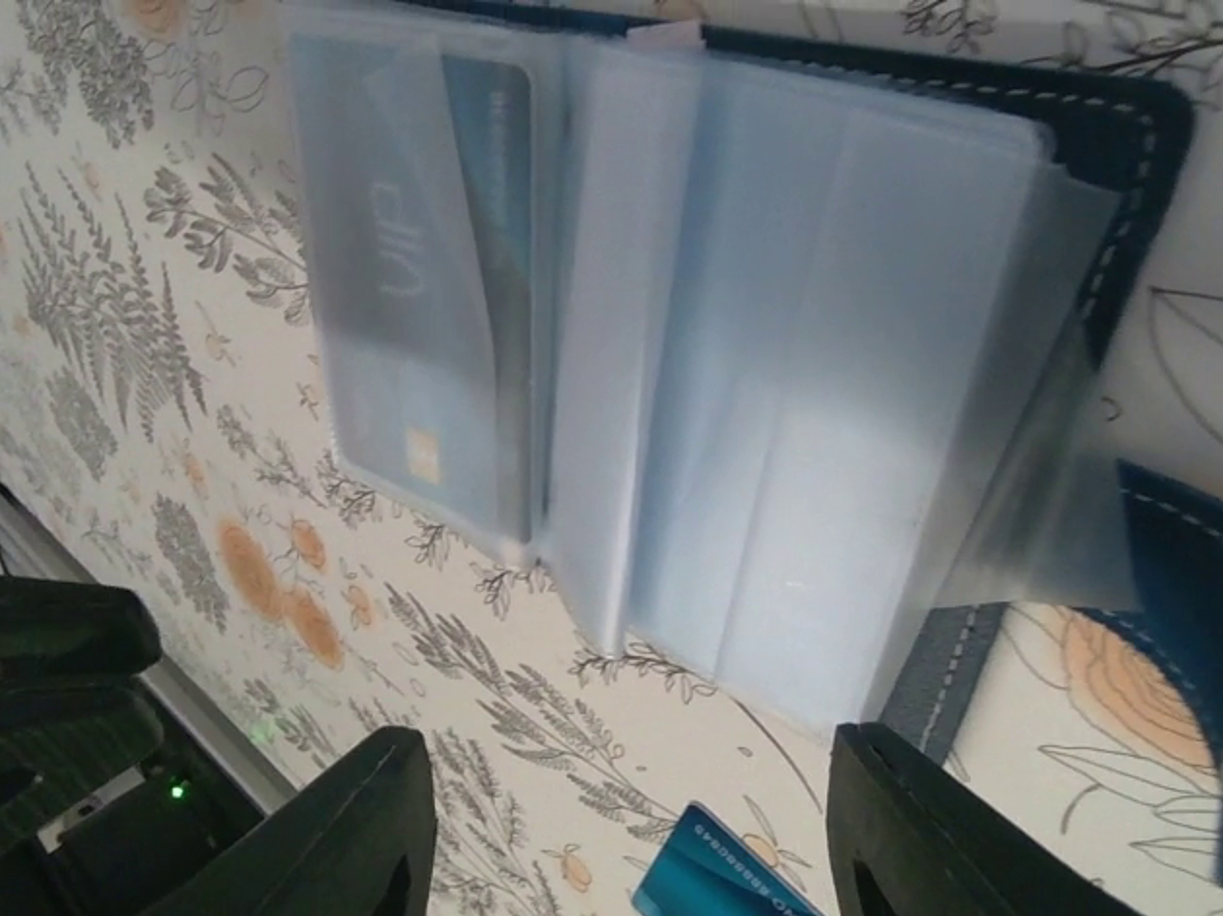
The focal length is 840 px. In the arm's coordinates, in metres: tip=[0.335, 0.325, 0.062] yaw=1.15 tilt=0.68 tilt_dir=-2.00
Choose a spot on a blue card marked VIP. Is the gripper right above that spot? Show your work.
Blue card marked VIP: pixel (709, 891)
Spot straight below the gripper: (816, 610)
Offset right in the image: about -0.026 m
Offset up in the image: about -0.095 m
Image right, in the arm's axes = (cos(yaw), sin(yaw)) = (cos(1.15), sin(1.15)) = (0.408, 0.913)
Image up, in the arm's axes = (-sin(yaw), cos(yaw)) = (-0.913, 0.408)
Move = offset right * image right + offset up * image up = -0.026 * (0.408, 0.913) + (-0.095) * (-0.913, 0.408) = (0.076, -0.062) m
New position = tip + move = (0.335, 0.325) + (0.076, -0.062) = (0.411, 0.263) m
Length of the move = sqrt(0.076^2 + (-0.062)^2) = 0.098 m
Lined up (within 0.02 m)? 0.098 >= 0.02, so no
